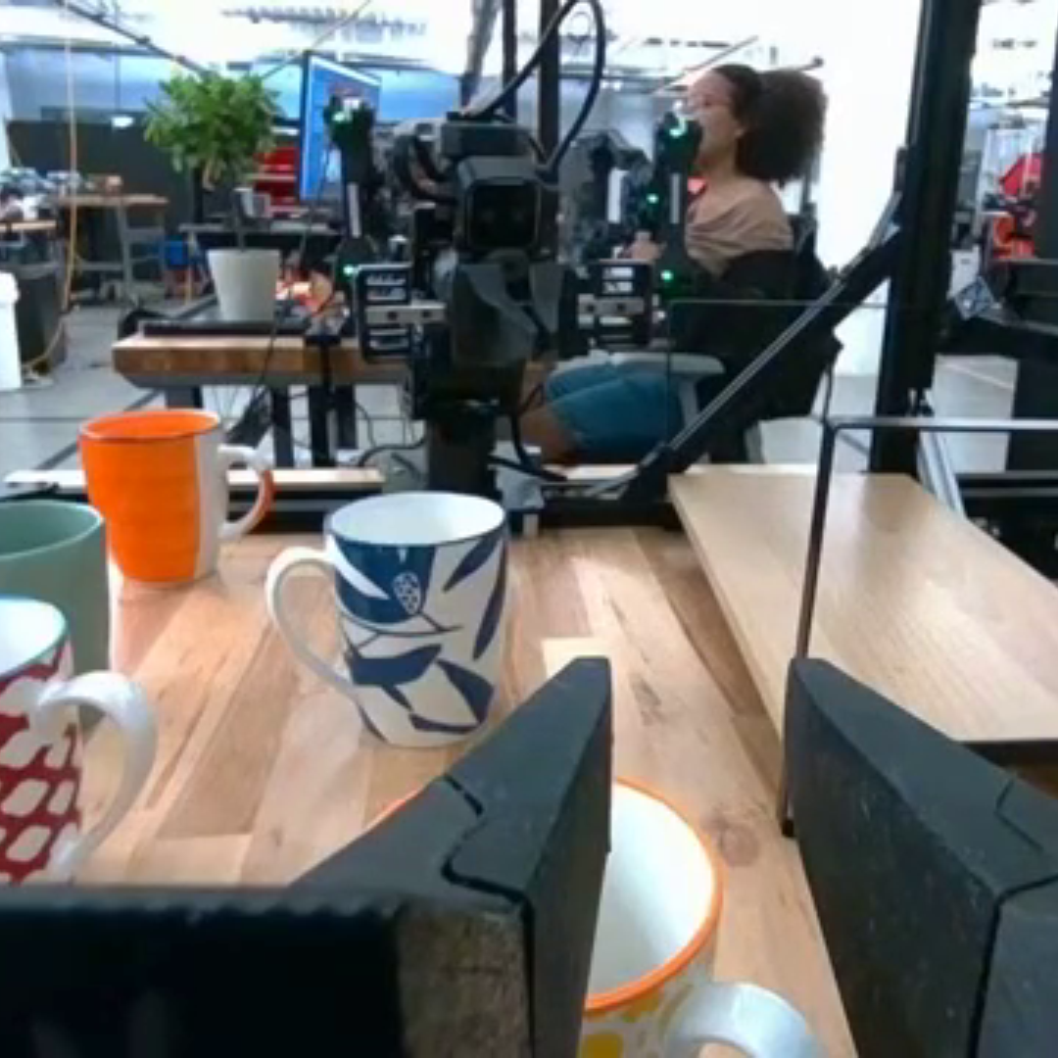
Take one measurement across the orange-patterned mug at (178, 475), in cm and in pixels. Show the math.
Actual span ~ 11.7 cm
Endpoints: (166, 410), (197, 578)
Span in pixels = sqrt((197 - 166)**2 + (578 - 410)**2) = 171 px
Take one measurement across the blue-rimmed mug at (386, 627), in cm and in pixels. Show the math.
Actual span ~ 11.7 cm
Endpoints: (386, 498), (386, 742)
Span in pixels = 742 - 498 = 244 px
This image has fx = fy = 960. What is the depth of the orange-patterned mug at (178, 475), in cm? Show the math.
Distance from the camera = focal length * actual span / span in pixels = 960 * 11.7 / 171 = 65.7 cm
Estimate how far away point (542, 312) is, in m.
0.55
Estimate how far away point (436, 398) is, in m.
0.72
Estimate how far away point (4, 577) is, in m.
0.41
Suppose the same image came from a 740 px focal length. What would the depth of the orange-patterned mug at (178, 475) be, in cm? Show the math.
Distance from the camera = focal length * actual span / span in pixels = 740 * 11.7 / 171 = 50.6 cm
